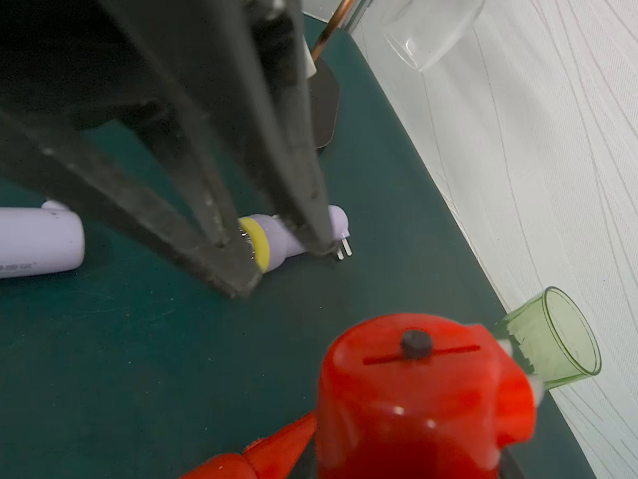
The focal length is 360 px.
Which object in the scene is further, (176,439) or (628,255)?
(628,255)

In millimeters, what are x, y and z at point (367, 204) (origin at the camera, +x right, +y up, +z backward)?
(69, 44, -479)

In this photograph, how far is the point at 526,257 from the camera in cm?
50.1

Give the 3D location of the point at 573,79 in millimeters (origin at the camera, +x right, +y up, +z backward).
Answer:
(345, 204, -428)

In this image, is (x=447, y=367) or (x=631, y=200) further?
(x=631, y=200)

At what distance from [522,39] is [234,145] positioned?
0.566 m

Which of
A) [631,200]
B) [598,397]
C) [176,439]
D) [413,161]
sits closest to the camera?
[176,439]

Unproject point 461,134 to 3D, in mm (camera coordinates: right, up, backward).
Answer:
(245, 168, -576)

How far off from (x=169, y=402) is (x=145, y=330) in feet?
0.161

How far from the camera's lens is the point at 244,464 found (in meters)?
0.224

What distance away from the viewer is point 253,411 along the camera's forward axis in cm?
27.8

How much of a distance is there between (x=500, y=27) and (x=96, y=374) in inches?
24.27

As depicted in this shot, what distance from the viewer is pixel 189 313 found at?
29.6 centimetres

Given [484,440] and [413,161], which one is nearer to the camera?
[484,440]

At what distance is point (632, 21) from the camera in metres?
0.368

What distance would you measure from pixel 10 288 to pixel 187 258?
19.2 cm

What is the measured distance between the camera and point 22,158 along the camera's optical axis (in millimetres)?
101

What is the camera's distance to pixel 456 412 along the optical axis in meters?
0.057

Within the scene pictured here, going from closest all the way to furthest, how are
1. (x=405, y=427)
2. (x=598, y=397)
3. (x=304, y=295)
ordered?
(x=405, y=427)
(x=304, y=295)
(x=598, y=397)

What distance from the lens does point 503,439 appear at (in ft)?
0.201

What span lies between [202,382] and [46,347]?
8.7 centimetres

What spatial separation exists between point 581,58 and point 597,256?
0.823 ft

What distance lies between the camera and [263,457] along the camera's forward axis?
0.231m
